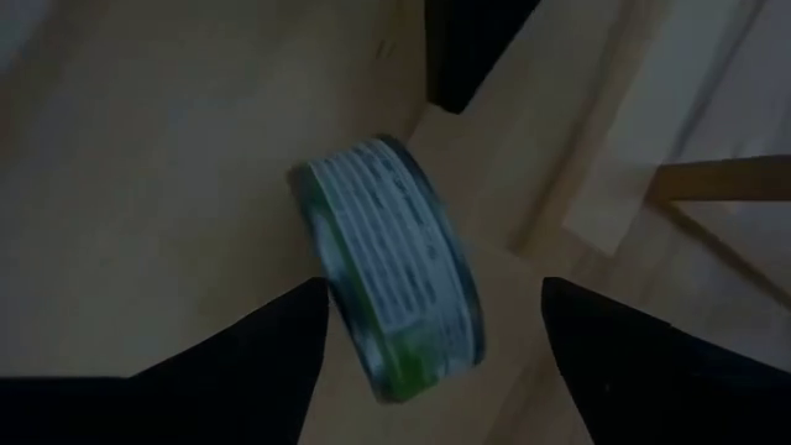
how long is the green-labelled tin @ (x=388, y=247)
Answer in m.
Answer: approx. 0.066 m
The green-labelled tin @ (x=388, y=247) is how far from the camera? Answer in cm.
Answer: approx. 9.7 cm
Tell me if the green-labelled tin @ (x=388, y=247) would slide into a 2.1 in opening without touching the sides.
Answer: yes
